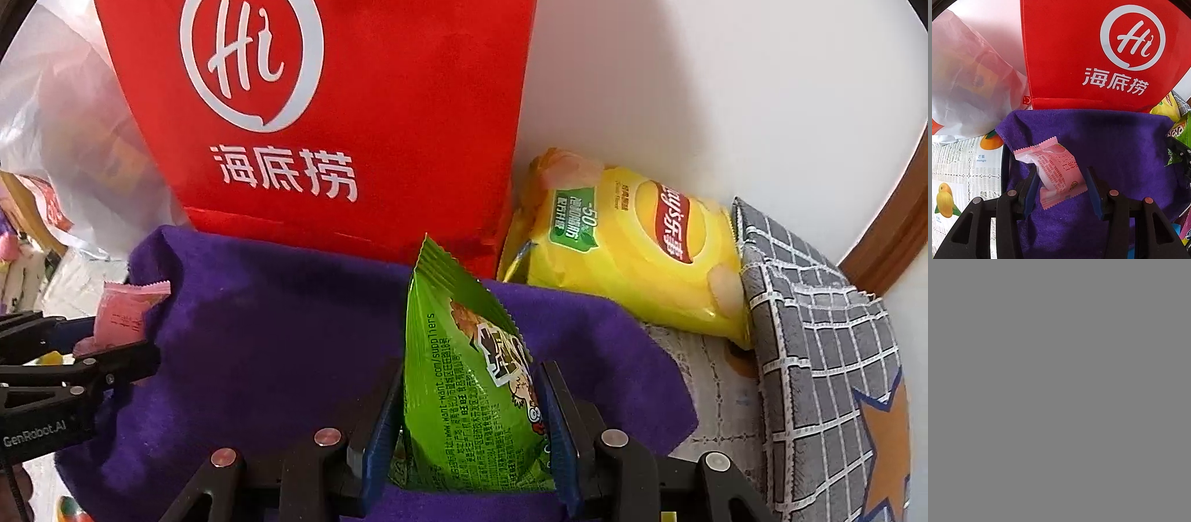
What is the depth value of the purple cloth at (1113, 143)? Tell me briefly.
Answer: 188 mm, roughly.
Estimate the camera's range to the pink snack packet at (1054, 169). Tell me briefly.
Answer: About 92 mm.
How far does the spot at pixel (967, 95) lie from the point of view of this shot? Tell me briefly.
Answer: Somewhere near 101 mm.
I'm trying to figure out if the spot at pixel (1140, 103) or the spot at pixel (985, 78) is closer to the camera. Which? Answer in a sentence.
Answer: The spot at pixel (985, 78) is closer to the camera.
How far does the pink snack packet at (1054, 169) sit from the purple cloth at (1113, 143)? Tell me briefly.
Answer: About 134 mm, straight-line.
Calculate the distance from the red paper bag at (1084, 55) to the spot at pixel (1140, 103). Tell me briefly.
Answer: About 126 mm, straight-line.
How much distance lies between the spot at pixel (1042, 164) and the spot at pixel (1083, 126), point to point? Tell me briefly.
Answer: About 111 mm apart.
